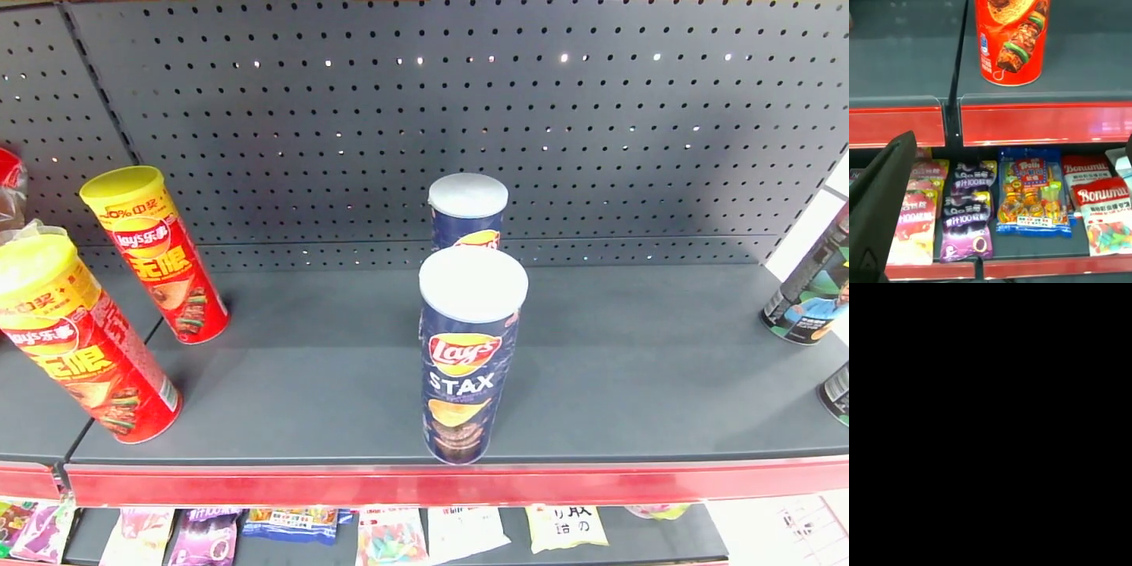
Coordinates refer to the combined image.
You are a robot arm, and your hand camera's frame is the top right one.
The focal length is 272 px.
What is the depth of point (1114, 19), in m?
0.33
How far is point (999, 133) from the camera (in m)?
0.24
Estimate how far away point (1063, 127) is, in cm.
24.0
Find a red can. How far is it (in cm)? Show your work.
Position in the image: (1009, 38)
Edges: (979, 43), (1044, 43)
Size in the image = 1044 - 979 = 65 px
Physical size ≈ 5.3 cm
Depth = focal length · physical size / size in the image = 272 · 5.3 / 65 = 22.2 cm
